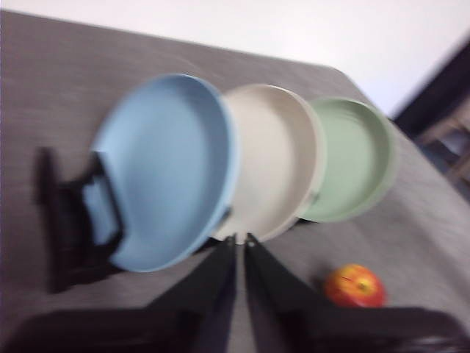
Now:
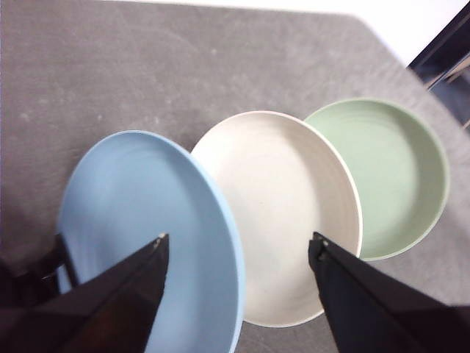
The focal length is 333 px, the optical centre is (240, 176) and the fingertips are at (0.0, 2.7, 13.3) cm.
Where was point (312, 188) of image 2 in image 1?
[291, 145]
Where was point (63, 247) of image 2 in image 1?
[100, 164]
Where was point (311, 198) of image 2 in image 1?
[289, 153]
